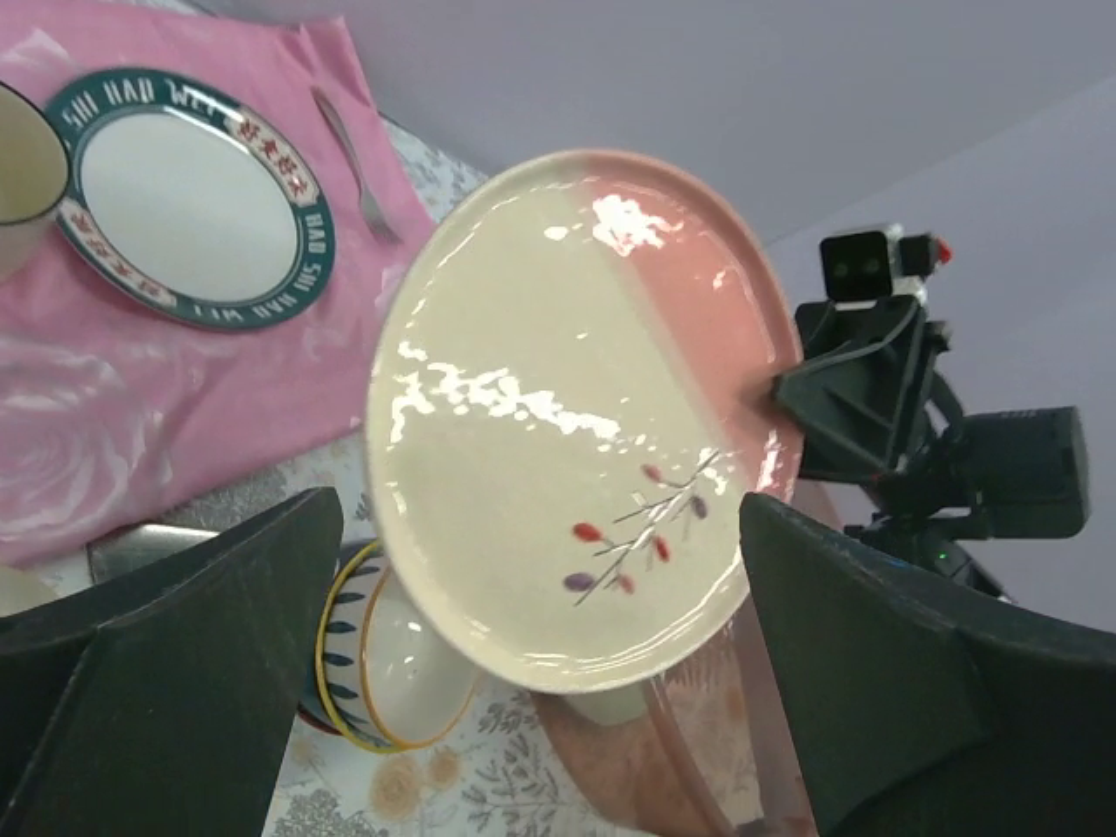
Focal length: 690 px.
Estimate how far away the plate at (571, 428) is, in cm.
25.6
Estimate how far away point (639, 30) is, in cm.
63.0
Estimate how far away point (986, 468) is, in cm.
37.4
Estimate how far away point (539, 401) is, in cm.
25.1
